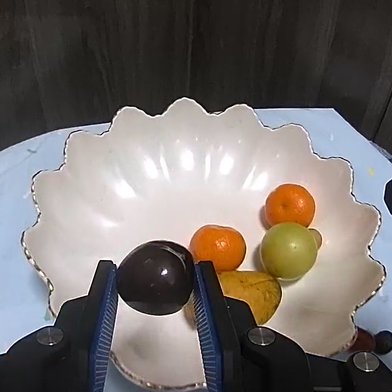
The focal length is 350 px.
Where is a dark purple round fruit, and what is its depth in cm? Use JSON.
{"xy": [156, 278], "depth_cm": 10.9}
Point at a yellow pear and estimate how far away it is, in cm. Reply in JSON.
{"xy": [253, 292], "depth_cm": 23.5}
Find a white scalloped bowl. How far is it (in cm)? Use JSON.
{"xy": [159, 171], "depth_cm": 35.4}
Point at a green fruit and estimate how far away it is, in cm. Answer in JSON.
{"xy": [288, 251], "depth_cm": 25.1}
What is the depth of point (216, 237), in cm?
26.1
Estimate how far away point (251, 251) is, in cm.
30.0
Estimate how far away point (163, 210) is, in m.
0.34
